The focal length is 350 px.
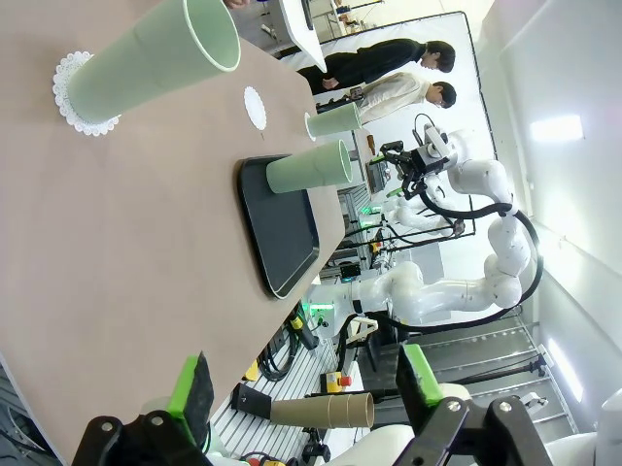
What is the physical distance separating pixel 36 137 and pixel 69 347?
0.594 feet

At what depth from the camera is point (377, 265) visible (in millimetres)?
3106

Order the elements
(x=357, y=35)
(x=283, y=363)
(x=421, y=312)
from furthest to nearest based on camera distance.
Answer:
(x=357, y=35)
(x=421, y=312)
(x=283, y=363)

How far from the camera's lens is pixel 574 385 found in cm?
265.6

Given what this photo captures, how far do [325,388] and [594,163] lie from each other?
103.30 inches

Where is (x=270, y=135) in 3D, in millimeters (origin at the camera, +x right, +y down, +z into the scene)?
(-86, -224, 746)

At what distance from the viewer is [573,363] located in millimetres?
2774

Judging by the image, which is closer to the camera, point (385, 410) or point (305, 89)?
point (305, 89)

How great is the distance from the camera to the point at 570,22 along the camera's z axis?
5.734 feet

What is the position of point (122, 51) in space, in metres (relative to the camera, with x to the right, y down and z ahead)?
(-0.151, -0.150, 0.228)

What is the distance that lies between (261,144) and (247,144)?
6.8 centimetres

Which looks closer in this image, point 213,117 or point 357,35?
point 213,117

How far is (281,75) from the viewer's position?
90.2 cm

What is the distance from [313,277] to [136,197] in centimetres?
55.2

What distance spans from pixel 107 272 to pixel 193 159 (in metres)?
0.223

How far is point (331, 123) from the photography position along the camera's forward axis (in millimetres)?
1043

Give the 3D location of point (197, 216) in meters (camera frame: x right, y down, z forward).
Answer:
(-0.150, -0.028, 0.453)

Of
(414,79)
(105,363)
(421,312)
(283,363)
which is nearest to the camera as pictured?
(105,363)

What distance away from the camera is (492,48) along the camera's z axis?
3370 mm

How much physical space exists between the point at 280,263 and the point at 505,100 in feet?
13.531

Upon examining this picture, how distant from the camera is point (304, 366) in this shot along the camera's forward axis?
1.050m

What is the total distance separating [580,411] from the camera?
2.495m

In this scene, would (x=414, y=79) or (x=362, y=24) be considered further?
(x=362, y=24)
